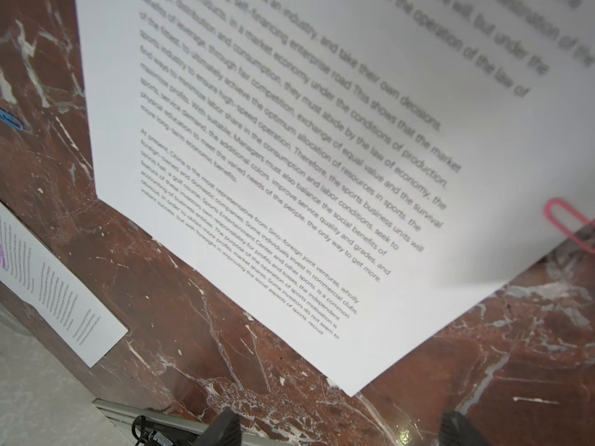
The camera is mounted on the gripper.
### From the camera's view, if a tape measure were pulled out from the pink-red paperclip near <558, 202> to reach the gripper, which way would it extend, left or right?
left

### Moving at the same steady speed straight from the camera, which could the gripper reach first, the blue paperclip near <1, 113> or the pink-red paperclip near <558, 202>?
the pink-red paperclip

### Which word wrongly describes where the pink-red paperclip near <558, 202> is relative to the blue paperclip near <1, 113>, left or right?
left

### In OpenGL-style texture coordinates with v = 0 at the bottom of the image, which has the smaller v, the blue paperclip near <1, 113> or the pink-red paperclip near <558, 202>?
the pink-red paperclip

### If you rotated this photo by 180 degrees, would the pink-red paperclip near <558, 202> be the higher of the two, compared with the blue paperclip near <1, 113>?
yes

